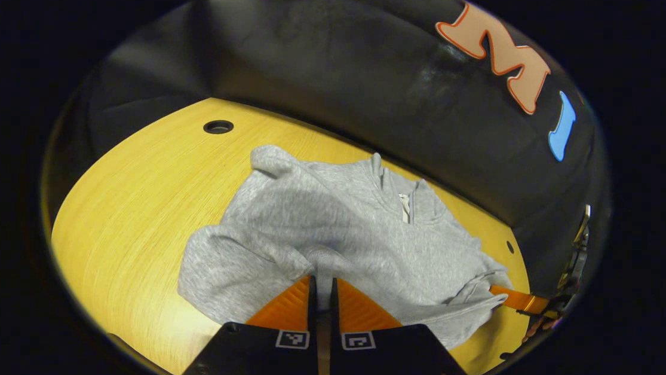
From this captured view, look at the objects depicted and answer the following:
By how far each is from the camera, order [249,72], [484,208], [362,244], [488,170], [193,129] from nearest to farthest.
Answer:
[362,244], [193,129], [249,72], [488,170], [484,208]

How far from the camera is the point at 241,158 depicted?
0.230 meters

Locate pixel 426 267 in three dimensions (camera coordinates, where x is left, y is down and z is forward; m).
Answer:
(-0.120, 0.111, 0.200)

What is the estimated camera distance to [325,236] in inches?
6.30

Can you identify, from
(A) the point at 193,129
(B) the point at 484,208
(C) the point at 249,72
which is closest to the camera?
(A) the point at 193,129

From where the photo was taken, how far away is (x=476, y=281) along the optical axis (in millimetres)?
189

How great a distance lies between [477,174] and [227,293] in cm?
53.0

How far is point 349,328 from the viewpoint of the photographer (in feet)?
0.226

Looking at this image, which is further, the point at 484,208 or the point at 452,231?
the point at 484,208

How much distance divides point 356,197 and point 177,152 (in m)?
0.256

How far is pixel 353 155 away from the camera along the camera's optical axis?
0.353m

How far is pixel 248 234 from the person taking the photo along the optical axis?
0.444ft

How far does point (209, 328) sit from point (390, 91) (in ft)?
1.387

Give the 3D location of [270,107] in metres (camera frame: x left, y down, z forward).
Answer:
(0.131, -0.197, 0.362)

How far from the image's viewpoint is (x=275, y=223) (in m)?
0.151

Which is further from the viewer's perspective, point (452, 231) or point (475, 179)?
point (475, 179)

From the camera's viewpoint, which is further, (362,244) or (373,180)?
(373,180)

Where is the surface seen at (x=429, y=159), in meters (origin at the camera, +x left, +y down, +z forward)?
(-0.214, -0.074, 0.384)

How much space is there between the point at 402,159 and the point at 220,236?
0.383 metres

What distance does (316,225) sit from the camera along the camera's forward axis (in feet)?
0.528

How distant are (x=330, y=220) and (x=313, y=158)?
150 millimetres

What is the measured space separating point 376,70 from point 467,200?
0.436 meters

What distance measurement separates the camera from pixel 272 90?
0.325 meters
